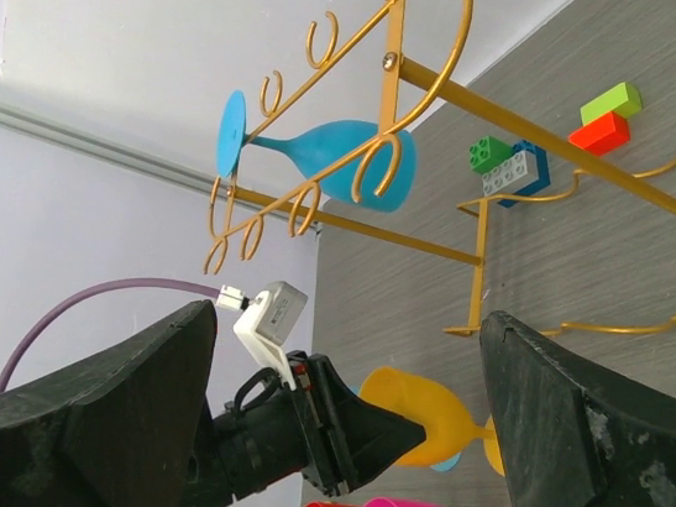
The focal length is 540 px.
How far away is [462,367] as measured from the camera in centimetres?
62.6

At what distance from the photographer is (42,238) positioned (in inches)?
34.39

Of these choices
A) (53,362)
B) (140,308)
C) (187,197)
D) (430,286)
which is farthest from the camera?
(187,197)

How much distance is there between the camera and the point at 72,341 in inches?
33.27

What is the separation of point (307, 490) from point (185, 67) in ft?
2.252

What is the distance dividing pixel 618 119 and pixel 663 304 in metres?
0.188

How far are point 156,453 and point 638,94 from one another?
1.820 ft

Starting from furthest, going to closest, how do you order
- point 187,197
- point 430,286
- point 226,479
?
1. point 187,197
2. point 430,286
3. point 226,479

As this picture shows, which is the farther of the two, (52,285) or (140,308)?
(140,308)

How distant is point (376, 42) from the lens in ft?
2.453

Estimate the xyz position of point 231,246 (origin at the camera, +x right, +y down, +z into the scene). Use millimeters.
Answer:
(-207, -13, 1055)

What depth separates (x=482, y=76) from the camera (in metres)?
0.750

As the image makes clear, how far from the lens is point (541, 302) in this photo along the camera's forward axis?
0.552 meters

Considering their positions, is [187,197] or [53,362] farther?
[187,197]

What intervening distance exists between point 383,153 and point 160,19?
44.7 cm

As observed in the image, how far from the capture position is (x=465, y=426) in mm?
482

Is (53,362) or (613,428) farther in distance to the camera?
(53,362)

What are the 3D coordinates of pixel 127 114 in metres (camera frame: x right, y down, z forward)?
(-0.351, -0.232, 0.905)

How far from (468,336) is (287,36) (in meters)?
0.475

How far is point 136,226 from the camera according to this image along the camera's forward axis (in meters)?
0.967

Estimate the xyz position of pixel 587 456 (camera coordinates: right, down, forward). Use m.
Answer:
(0.038, 0.031, 0.080)

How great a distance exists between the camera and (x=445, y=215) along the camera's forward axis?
73.6 cm

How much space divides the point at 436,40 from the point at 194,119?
0.419 m
